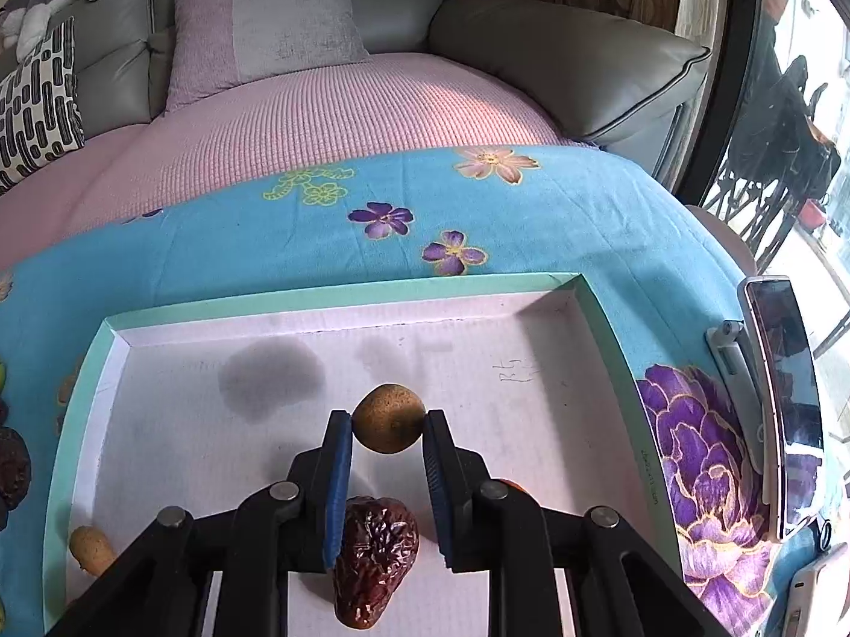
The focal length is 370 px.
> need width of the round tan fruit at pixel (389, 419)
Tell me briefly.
Somewhere near 2.5cm.
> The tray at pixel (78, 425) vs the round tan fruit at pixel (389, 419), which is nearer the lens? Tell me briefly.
The round tan fruit is nearer.
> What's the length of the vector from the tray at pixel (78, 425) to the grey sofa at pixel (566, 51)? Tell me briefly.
Somewhere around 65.9cm.
